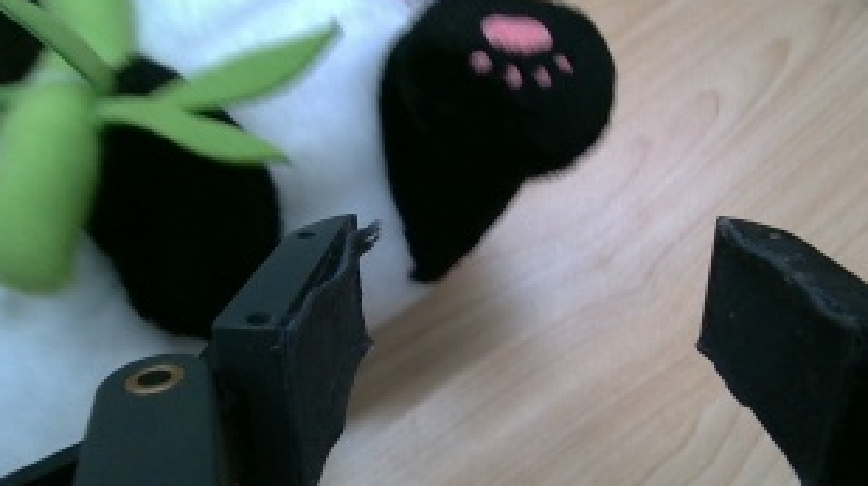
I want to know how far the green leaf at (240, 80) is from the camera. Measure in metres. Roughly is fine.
0.11 metres from the camera.
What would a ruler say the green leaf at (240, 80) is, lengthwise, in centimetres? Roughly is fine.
It measures roughly 3 centimetres.
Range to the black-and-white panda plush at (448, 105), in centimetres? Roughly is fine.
Close to 14 centimetres.
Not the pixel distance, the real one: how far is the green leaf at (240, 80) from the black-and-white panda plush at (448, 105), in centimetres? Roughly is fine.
Roughly 5 centimetres.
